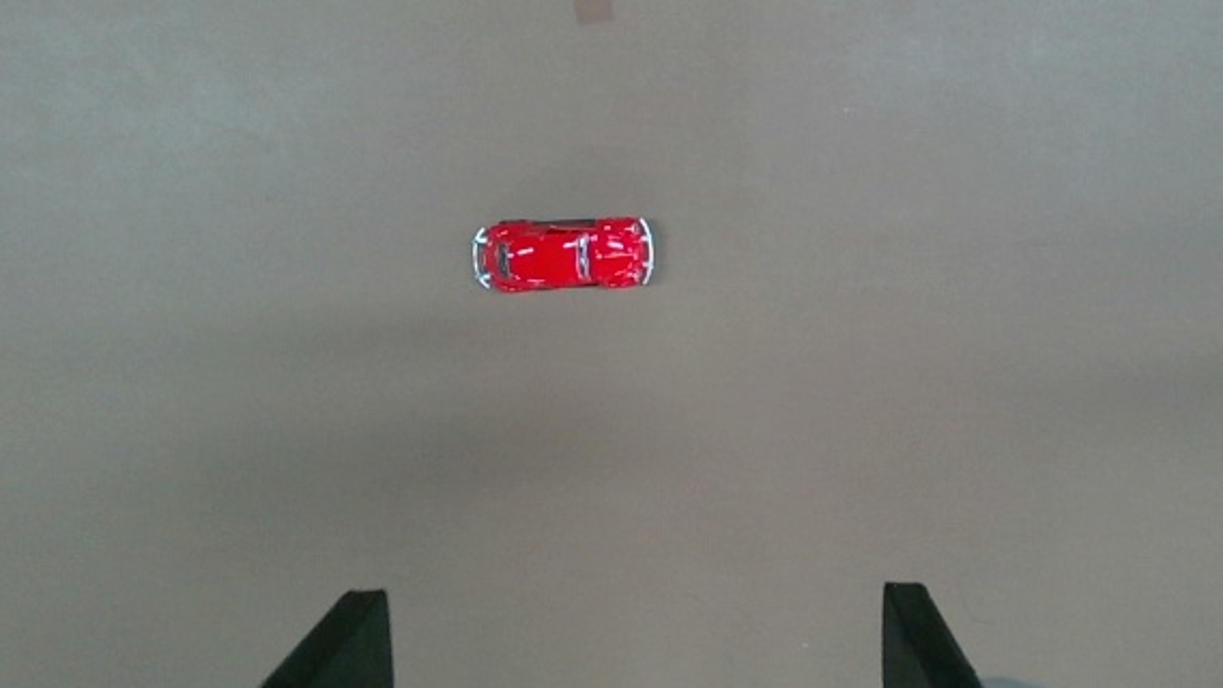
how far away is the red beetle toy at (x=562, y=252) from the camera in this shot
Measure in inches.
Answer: 20.6 inches from the camera.
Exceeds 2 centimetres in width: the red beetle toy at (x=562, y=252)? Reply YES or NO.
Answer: YES
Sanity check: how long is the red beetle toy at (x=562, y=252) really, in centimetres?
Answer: Maybe 11.8 centimetres.
